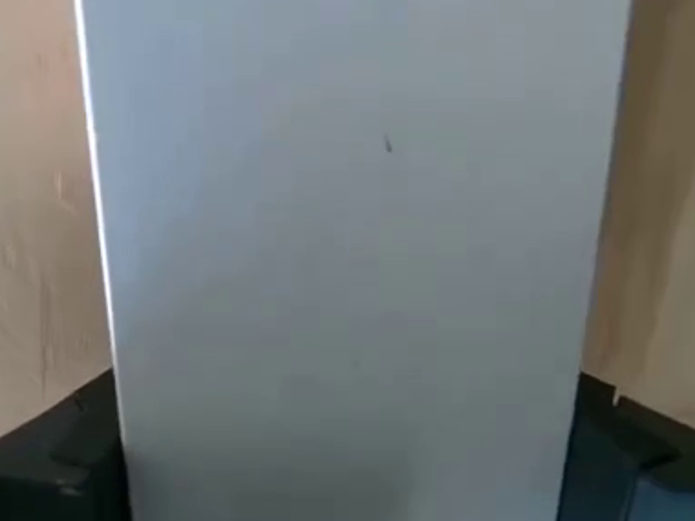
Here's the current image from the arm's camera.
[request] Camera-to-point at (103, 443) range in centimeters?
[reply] 6.0
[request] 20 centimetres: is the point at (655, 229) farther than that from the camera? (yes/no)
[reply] No.
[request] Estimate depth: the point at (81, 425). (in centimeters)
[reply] 6.2
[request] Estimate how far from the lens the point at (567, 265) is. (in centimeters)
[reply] 6.8
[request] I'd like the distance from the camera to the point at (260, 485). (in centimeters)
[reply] 7.1
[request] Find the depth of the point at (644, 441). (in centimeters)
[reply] 6.7
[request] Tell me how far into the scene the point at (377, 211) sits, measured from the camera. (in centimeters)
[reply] 6.3
